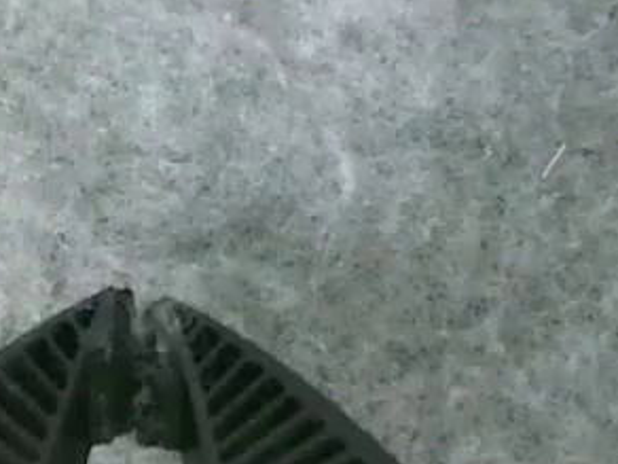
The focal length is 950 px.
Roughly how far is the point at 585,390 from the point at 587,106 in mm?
40

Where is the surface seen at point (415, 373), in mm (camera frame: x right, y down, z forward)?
(15, 20, 137)

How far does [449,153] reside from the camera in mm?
139

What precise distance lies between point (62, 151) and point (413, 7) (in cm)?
5.6

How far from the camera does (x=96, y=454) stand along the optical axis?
132mm

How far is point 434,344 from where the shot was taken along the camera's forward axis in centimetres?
13.7

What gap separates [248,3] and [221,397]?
61mm

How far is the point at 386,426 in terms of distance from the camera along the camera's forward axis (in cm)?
13.6

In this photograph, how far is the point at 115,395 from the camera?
0.376ft

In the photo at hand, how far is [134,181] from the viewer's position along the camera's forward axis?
0.451 ft

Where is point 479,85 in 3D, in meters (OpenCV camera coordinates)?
(0.025, -0.021, 0.140)

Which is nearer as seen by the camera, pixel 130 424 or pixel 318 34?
pixel 130 424

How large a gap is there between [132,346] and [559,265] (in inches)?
2.39

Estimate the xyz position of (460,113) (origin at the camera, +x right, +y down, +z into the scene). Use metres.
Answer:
(0.022, -0.017, 0.140)

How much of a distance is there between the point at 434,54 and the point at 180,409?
63 mm

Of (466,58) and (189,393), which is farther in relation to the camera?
(466,58)

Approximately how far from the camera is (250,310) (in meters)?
0.137

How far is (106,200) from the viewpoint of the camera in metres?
0.137

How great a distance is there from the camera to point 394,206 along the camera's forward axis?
138 mm

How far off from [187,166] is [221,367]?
0.114 feet

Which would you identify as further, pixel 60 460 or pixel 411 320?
pixel 411 320
